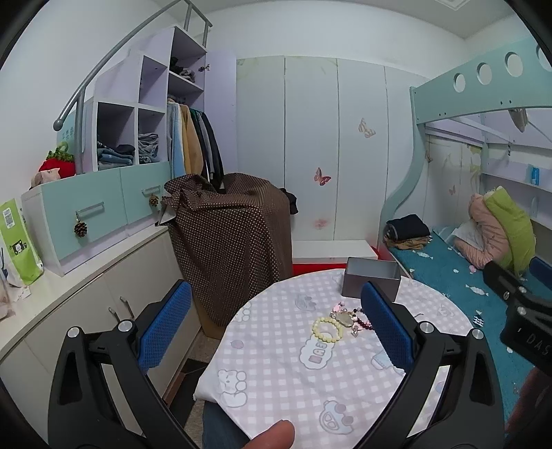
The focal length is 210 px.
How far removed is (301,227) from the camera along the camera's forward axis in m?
1.654

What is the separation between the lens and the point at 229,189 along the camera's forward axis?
1379 millimetres

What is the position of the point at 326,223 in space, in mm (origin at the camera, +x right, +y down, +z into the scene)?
(388, 9, 1627)

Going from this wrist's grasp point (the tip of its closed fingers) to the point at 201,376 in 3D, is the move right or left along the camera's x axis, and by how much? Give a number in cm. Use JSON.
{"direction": "left", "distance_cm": 12.8}

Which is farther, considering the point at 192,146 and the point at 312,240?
the point at 312,240

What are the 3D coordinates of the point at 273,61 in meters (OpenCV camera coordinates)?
(-0.023, -1.227, 1.288)

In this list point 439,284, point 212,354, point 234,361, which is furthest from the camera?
point 212,354

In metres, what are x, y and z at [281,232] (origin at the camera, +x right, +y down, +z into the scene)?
(0.025, 0.052, 1.093)

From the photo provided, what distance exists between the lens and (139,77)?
657mm

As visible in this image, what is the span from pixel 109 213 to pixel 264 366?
749mm

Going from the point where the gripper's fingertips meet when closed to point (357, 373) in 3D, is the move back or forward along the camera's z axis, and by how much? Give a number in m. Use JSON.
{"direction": "forward", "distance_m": 0.144}

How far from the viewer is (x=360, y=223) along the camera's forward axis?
1.592 m

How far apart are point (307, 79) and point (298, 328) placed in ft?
5.200

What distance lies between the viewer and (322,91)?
4.362 feet

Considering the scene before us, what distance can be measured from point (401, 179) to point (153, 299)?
1.787 metres

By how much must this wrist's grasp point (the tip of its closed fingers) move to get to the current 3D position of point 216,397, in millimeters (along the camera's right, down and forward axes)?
(-94, 239, 108)

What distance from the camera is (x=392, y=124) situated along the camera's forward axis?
52.47 inches

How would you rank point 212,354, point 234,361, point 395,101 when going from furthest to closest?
point 395,101 → point 212,354 → point 234,361

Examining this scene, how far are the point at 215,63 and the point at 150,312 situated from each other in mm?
1764

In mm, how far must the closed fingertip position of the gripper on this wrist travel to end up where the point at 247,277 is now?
820

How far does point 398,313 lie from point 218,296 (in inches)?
41.47

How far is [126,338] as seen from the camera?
0.177 ft

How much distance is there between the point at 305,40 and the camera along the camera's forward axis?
1199 millimetres

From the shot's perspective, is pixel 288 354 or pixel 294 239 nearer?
pixel 288 354

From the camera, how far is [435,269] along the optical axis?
100.8 cm

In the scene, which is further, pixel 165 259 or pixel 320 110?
pixel 320 110

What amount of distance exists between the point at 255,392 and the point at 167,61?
1.427 meters
